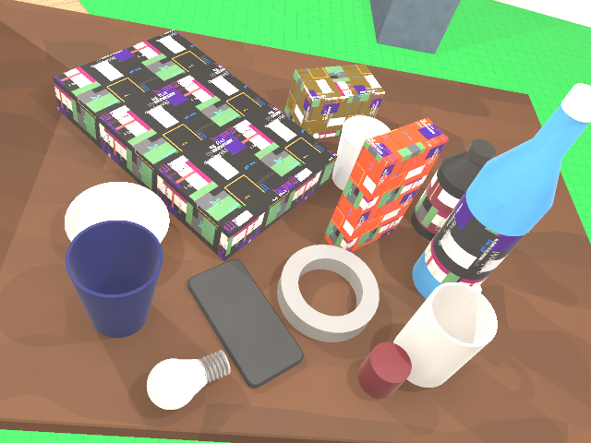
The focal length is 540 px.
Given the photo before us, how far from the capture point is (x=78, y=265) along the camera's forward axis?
0.51 metres

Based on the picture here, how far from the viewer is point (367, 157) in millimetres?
565

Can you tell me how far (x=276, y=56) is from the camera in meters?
0.90

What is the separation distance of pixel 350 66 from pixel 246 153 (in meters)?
0.24

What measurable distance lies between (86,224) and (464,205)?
0.42 m

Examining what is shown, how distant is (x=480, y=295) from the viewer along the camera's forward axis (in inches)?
21.74

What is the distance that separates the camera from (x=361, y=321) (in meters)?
0.60

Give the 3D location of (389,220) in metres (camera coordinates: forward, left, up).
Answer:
(0.676, -0.117, 0.002)

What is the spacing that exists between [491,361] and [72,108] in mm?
601

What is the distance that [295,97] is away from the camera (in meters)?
0.78

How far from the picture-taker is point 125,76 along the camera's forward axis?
713 millimetres

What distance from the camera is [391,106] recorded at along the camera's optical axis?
886 mm

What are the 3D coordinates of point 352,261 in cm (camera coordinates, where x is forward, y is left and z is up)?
(64.6, -6.8, -4.8)

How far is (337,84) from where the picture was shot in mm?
763

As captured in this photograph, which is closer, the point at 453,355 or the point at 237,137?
the point at 453,355

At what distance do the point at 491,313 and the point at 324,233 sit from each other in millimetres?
233

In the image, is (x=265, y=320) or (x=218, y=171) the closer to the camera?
(x=265, y=320)

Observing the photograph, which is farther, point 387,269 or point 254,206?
point 387,269

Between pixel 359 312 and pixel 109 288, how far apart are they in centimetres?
27.2

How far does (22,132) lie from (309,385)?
477 mm

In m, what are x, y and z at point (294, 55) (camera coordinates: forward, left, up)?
(0.915, 0.002, 0.279)

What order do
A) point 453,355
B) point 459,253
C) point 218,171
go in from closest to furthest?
point 453,355 < point 459,253 < point 218,171

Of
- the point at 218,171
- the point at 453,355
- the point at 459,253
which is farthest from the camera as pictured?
the point at 218,171
